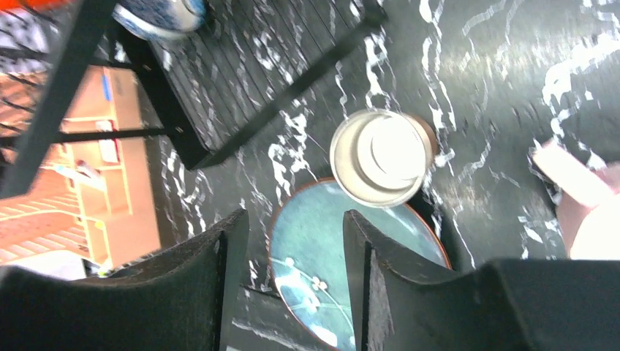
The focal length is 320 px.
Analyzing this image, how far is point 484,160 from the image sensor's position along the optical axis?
28.4 centimetres

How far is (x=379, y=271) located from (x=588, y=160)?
267mm

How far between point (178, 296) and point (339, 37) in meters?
0.32

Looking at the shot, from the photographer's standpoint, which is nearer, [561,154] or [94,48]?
[561,154]

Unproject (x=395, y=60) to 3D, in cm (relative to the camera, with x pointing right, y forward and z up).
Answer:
(8.2, 30.5, 11.5)

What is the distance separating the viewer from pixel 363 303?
9.4 cm

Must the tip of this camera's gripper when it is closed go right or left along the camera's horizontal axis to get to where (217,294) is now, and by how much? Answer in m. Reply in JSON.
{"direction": "left", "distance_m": 0.021}

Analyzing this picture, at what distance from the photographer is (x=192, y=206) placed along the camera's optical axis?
511mm

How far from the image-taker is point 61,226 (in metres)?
0.67

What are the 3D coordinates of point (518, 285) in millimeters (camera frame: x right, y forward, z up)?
(22, 33, -11)

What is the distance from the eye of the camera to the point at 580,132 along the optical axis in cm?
24.5

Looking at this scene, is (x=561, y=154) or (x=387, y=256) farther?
(x=561, y=154)

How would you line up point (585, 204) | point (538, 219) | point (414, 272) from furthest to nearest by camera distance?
point (538, 219)
point (585, 204)
point (414, 272)

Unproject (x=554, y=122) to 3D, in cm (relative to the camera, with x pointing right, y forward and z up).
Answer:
(19.7, 25.2, 4.5)

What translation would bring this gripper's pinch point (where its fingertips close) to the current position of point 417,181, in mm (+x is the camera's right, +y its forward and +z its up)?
(89, 91, 15)

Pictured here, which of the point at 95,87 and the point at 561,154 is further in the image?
the point at 95,87

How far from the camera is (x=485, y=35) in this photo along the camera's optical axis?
26.4 centimetres

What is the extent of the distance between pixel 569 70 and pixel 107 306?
318 mm

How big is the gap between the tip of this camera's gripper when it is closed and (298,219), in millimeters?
224

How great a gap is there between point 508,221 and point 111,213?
1.860ft

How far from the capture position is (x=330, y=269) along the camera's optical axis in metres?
0.37

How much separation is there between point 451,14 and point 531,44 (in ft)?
0.22

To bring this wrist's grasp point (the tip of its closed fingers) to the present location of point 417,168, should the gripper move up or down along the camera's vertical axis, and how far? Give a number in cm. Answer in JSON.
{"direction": "up", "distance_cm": 2.8}

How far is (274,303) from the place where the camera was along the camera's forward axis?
18.23 inches

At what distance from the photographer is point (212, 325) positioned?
0.302ft

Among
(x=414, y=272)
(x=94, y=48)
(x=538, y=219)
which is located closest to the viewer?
(x=414, y=272)

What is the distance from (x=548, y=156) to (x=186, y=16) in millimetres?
409
